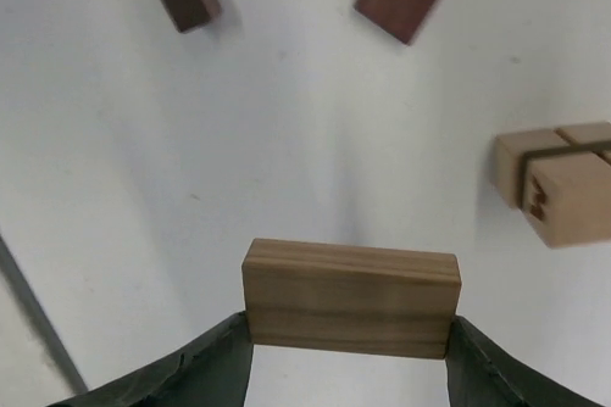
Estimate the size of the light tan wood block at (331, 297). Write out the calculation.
Real size ≈ 5.9 cm
Endpoints: (245, 290), (456, 308)
Apparent size = √((456 - 245)² + (308 - 290)²) = 212 px
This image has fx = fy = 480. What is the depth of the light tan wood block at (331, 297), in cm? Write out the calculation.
Distance from the camera = focal length · real size / apparent size = 480 · 5.9 / 212 = 13.4 cm
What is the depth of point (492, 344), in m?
0.115
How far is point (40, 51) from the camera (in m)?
0.210
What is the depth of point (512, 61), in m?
0.232
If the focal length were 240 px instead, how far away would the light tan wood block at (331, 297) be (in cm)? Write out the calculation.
Distance from the camera = focal length · real size / apparent size = 240 · 5.9 / 212 = 6.7 cm
